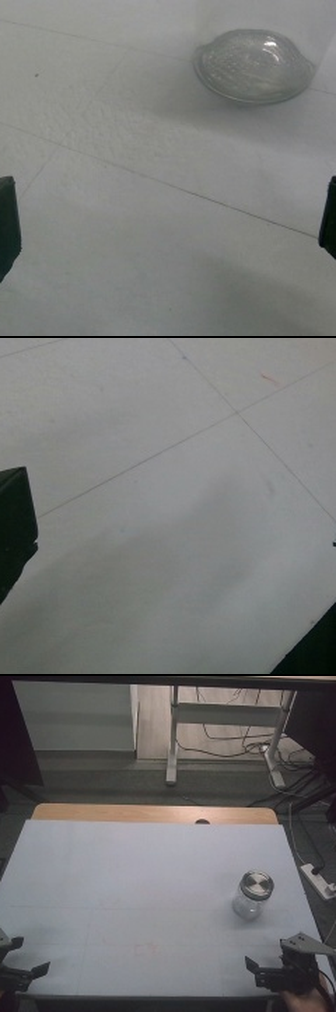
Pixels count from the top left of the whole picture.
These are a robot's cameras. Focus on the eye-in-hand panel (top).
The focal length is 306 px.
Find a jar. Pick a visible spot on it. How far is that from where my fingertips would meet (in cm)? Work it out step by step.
Where the fingertips would meet: at (165, 185), depth ≈ 11.2 cm
Jar: at (253, 66), depth ≈ 19.7 cm
Forward = object depth − fingertip depth = 19.7 − 11.2 = 8.5 cm
Right of the fingertips ≈ 6.5 cm
Down from the fingertips ≈ -7.2 cm
Distance = √(forward² + right² + down²) = √(8.5² + 6.5² + (-7.2)²) = 12.9 cm
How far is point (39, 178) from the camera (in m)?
0.169
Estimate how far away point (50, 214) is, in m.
0.157
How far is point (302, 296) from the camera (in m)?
0.126
